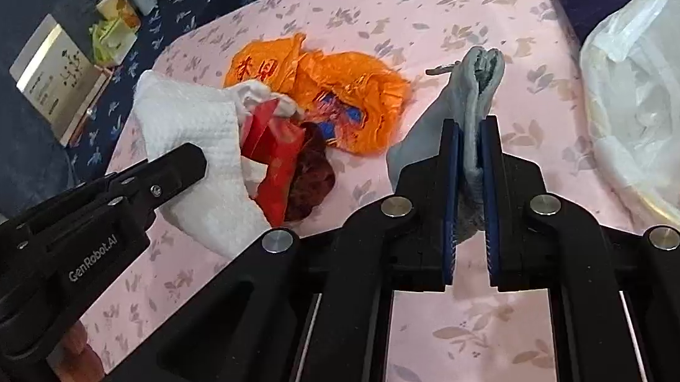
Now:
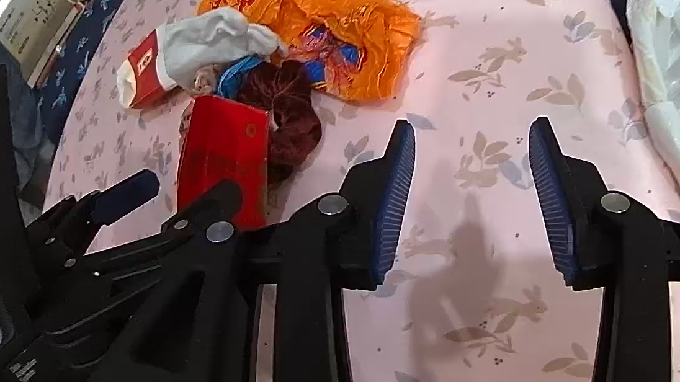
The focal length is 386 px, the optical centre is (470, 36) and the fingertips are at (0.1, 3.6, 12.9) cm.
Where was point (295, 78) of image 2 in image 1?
[311, 136]
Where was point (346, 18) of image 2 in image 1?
[349, 85]
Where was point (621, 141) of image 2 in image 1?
[573, 172]
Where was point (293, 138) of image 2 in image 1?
[312, 184]
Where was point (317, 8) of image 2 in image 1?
[325, 78]
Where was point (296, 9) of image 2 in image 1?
[309, 79]
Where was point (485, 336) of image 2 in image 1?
[465, 333]
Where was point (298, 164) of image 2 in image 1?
[316, 204]
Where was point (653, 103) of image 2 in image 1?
[597, 138]
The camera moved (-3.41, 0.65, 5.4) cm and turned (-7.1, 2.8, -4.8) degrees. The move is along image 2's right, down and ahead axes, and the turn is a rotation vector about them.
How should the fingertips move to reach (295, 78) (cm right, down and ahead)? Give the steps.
In image 1: (311, 136)
Lens distortion: too large to triangulate
Estimated depth ≈ 24.0 cm
Right of the camera ≈ -11.9 cm
Down from the camera ≈ 2.8 cm
Offset = (right, down, depth) - fingertips = (-11.9, 2.8, 24.0) - (0.1, 3.6, 12.9) = (-12.0, -0.8, 11.1) cm
Between the fingers? no
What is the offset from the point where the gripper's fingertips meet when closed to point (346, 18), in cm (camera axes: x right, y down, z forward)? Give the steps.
In image 1: (349, 85)
Lens distortion: too large to triangulate
Estimated depth ≈ 26.4 cm
Right of the camera ≈ -8.8 cm
Down from the camera ≈ -1.3 cm
Offset = (right, down, depth) - fingertips = (-8.8, -1.3, 26.4) - (0.1, 3.6, 12.9) = (-8.9, -4.9, 13.5) cm
Between the fingers? no
